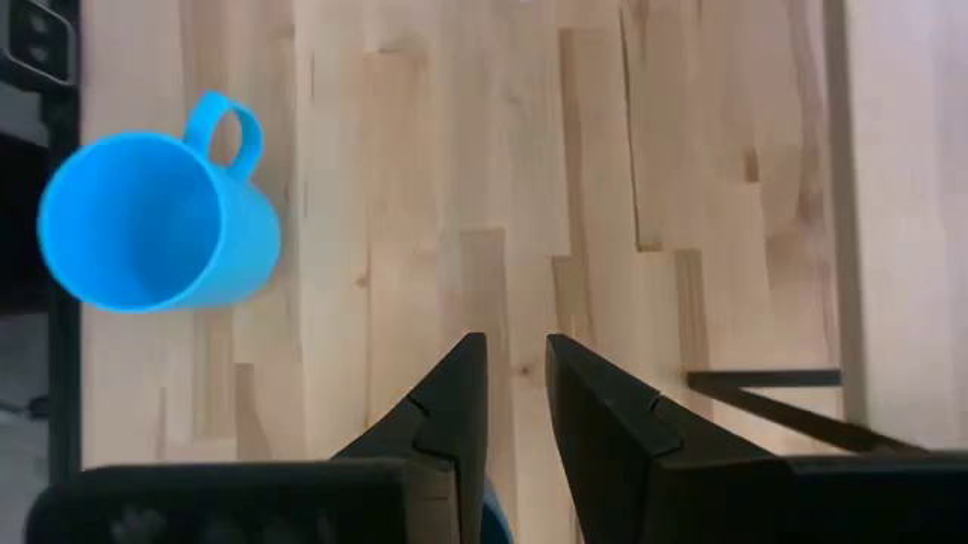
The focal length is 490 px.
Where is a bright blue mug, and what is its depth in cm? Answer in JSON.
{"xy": [159, 221], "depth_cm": 29.5}
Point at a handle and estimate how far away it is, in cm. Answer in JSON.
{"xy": [214, 106], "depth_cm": 24.7}
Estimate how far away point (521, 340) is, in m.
0.322
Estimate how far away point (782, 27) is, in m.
0.340
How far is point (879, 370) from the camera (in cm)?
17.9
